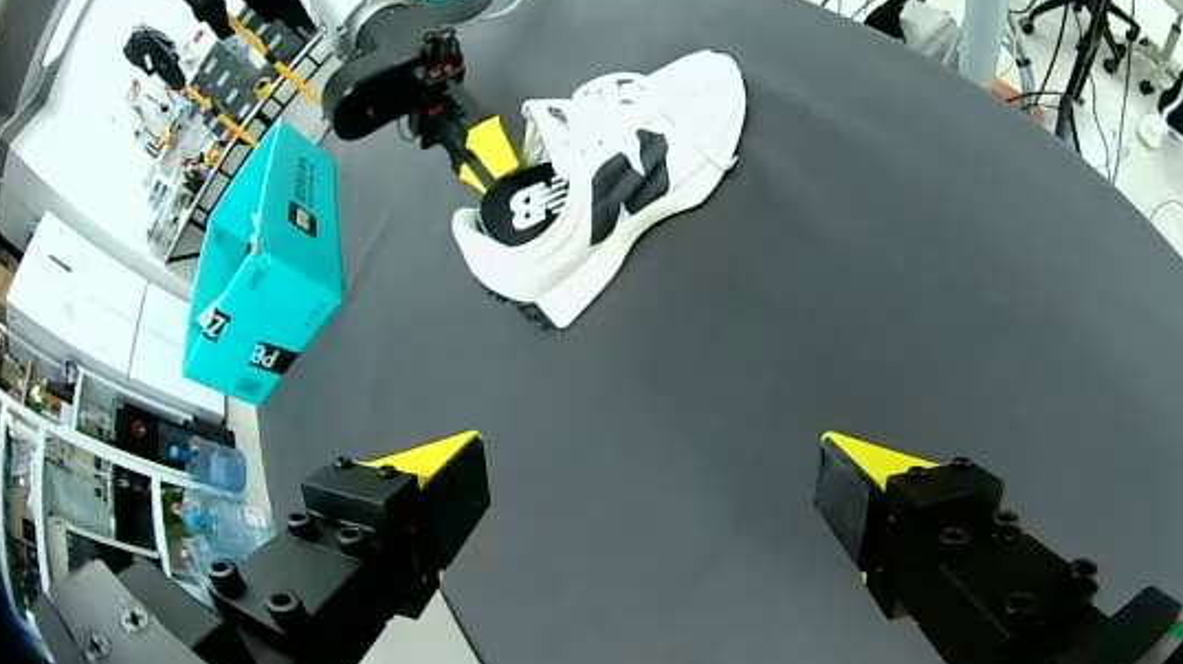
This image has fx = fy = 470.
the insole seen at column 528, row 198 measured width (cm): 6.3
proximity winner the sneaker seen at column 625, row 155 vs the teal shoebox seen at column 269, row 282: sneaker
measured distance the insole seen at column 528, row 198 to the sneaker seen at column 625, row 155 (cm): 7.9
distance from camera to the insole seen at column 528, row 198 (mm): 323
